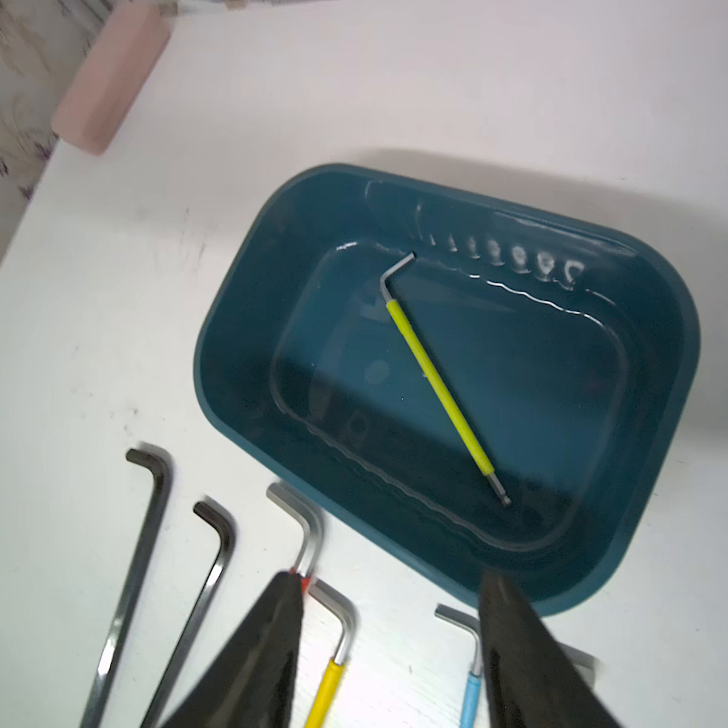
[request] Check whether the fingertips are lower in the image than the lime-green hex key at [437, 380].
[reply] Yes.
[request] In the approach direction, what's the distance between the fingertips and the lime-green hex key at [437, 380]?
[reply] Around 6.2 in forward.
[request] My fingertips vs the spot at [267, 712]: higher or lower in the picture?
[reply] The fingertips are higher in the picture.
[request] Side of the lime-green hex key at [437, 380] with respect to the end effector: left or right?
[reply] Right, judging by the image.
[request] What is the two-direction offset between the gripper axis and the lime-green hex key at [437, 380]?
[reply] The gripper should go 1.3 in right and 1.3 in down.
